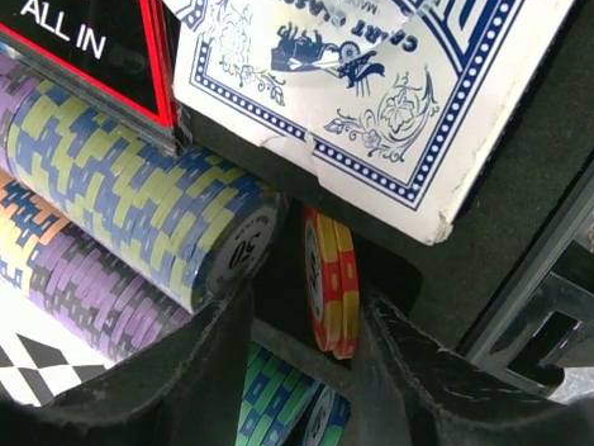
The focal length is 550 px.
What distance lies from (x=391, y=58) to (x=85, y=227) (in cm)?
8.9

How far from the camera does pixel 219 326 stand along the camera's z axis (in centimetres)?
10.4

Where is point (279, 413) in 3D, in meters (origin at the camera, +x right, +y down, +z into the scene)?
(-0.005, 0.051, 0.148)

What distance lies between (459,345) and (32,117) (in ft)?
0.381

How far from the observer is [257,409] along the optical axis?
0.488 feet

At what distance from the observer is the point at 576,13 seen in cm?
8.1

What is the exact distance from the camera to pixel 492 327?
113mm

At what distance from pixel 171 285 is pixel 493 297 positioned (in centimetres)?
7.2

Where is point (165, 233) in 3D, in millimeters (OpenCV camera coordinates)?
(-30, 2, 124)

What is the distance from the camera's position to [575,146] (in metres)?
0.089

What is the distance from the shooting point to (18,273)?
17.3 centimetres

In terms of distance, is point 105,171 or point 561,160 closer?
point 561,160

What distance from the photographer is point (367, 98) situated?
3.83 inches

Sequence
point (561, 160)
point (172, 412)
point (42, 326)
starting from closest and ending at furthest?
point (172, 412) < point (561, 160) < point (42, 326)

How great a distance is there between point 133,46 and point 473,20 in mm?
70

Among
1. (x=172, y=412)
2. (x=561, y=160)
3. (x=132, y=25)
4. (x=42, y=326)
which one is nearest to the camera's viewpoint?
(x=172, y=412)

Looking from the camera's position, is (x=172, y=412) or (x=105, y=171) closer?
(x=172, y=412)

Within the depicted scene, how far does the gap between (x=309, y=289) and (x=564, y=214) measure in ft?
0.208

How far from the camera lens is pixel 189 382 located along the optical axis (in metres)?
0.079

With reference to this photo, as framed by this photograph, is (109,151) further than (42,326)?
No

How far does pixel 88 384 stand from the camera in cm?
7.7

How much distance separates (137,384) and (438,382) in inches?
1.67

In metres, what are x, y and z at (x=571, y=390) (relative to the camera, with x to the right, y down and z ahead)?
(0.087, 0.053, 0.172)
